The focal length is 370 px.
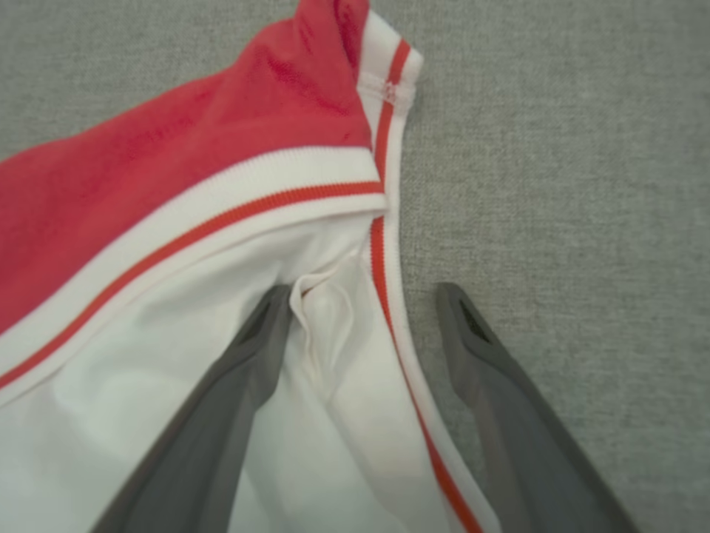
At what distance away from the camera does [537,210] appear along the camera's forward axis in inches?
3.86

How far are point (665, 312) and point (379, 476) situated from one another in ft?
0.265

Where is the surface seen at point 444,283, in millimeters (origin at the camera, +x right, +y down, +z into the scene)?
(23, 5, 96)

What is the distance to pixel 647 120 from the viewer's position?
100 mm

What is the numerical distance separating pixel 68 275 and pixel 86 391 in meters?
0.034

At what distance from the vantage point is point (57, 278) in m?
0.104

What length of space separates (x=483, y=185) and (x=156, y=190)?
0.091 metres

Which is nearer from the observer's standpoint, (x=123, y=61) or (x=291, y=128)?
(x=291, y=128)

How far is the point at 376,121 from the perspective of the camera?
4.08 inches

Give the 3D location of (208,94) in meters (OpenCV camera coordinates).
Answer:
(-0.043, -0.051, 0.107)

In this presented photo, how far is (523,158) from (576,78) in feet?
0.099

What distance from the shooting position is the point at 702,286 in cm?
9.0

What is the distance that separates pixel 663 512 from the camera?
0.267 feet

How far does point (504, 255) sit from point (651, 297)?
3.7 centimetres

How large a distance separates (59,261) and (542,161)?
0.141 meters

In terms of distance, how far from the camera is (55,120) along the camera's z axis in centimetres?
12.4

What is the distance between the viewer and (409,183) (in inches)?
4.08

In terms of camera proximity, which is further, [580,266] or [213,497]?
[580,266]

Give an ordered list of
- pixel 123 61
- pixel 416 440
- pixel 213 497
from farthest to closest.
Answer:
1. pixel 123 61
2. pixel 416 440
3. pixel 213 497

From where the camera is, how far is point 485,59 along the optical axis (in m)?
0.110

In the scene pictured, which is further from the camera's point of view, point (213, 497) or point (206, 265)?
point (206, 265)

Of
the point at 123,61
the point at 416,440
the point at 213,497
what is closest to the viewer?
the point at 213,497

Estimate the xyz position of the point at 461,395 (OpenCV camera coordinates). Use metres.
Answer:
(0.024, 0.029, 0.082)
